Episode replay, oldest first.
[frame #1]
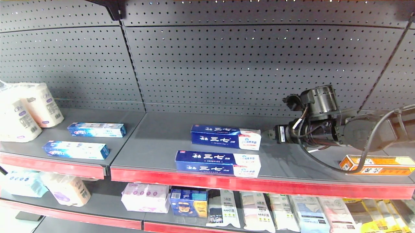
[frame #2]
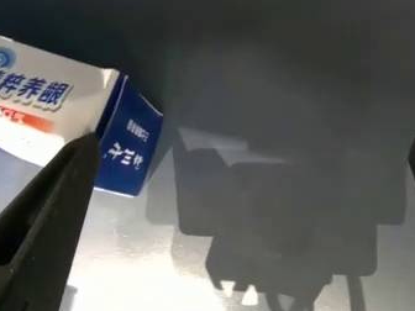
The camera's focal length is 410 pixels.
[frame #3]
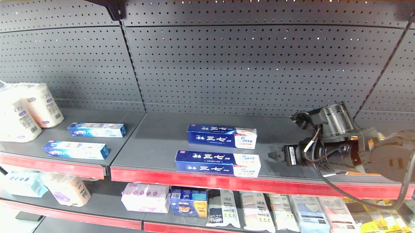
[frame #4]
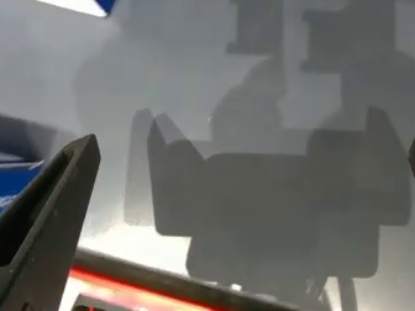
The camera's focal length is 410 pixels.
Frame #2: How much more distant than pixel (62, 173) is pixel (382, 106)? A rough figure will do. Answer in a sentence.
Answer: Relative to the camera, pixel (382, 106) is deeper than pixel (62, 173) by 8cm.
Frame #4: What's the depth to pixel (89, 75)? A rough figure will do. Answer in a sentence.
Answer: From the look of it, pixel (89, 75) is 18cm from the camera.
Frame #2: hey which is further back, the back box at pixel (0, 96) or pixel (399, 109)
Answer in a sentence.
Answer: Between the back box at pixel (0, 96) and pixel (399, 109), the object deeper in the scene is pixel (399, 109).
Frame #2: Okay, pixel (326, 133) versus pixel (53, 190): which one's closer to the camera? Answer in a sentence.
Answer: Checking pixel (326, 133) against pixel (53, 190), the one with less depth is pixel (53, 190).
